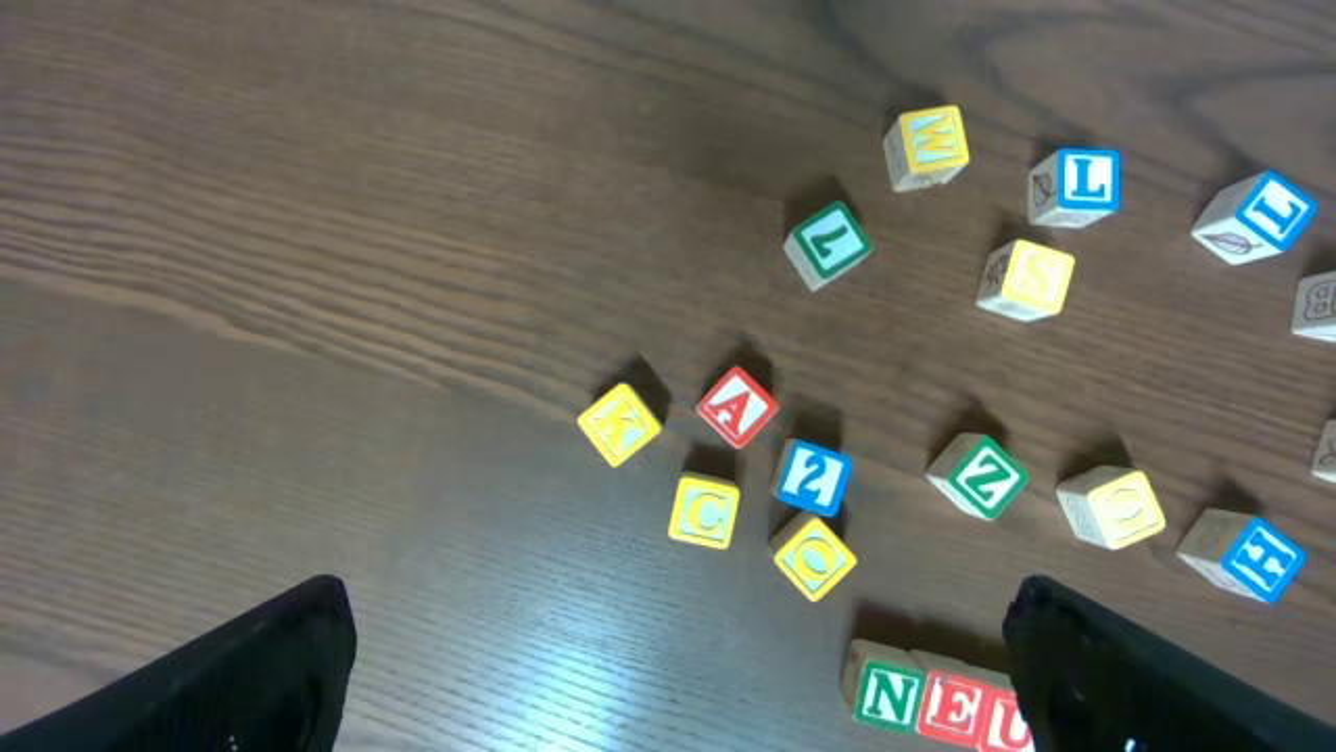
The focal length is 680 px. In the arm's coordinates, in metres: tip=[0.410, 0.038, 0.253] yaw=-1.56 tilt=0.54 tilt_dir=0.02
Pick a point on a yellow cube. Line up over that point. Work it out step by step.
Yellow cube: at (618, 425)
Going straight down, the gripper lands at: (672, 484)
Offset right in the picture ≈ -0.026 m
Offset up in the picture ≈ 0.030 m
Picture right, in the arm's axes = (cos(yaw), sin(yaw)) = (cos(-1.56), sin(-1.56)) = (0.011, -1.000)
Picture up, in the arm's axes = (-sin(yaw), cos(yaw)) = (1.000, 0.011)
Move = offset right · picture right + offset up · picture up = -0.026 · (0.011, -1.000) + 0.030 · (1.000, 0.011) = (0.030, 0.026) m
New position = tip + move = (0.410, 0.038) + (0.030, 0.026) = (0.440, 0.064) m
Length of the move = √(0.030² + 0.026²) = 0.040 m
Lined up before moving (within 0.02 m)? 0.040 ≥ 0.02, so no
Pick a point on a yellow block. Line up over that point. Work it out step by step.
Yellow block: at (706, 498)
Going straight down, the gripper lands at: (672, 484)
Offset right in the picture ≈ 0.017 m
Offset up in the picture ≈ -0.004 m
Picture right, in the arm's axes = (cos(yaw), sin(yaw)) = (cos(-1.56), sin(-1.56)) = (0.011, -1.000)
Picture up, in the arm's axes = (-sin(yaw), cos(yaw)) = (1.000, 0.011)
Move = offset right · picture right + offset up · picture up = 0.017 · (0.011, -1.000) + (-0.004) · (1.000, 0.011) = (-0.004, -0.017) m
New position = tip + move = (0.410, 0.038) + (-0.004, -0.017) = (0.406, 0.021) m
Length of the move = √((-0.004)² + (-0.017)²) = 0.017 m
Lined up before moving (within 0.02 m)? 0.017 < 0.02, so yes
